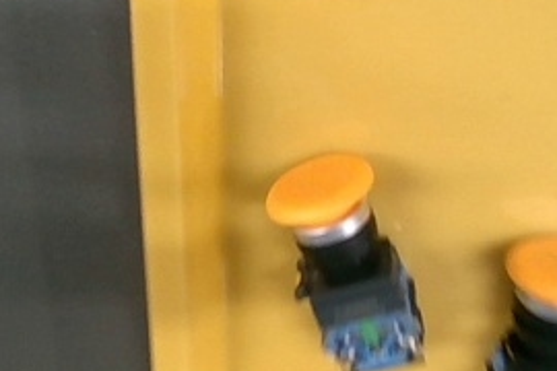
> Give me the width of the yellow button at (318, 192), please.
I'd say 3.8cm.
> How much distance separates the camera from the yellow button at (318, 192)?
About 27.2cm.
